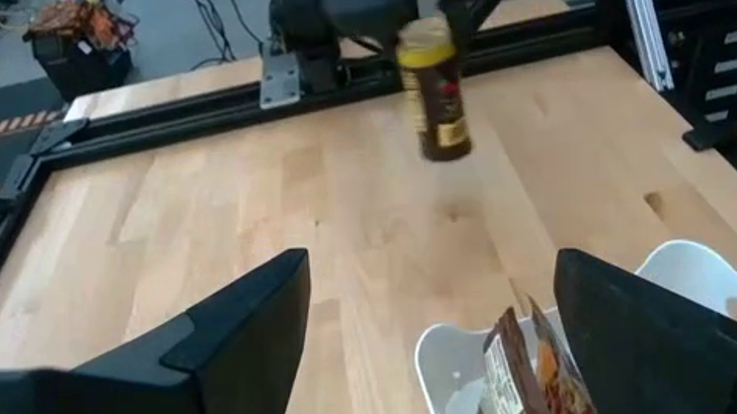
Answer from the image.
- Looking at this photo, what's the depth of point <38, 16>? Reply in plain English.
- From where the picture was taken, point <38, 16> is about 2.360 metres away.
- Looking at this photo, what's the depth of point <27, 58>? Reply in plain English.
- From where the picture was taken, point <27, 58> is about 3.130 metres away.
- Looking at this photo, what's the depth of point <578, 42>? Reply in plain English.
- From where the picture was taken, point <578, 42> is about 0.607 metres away.
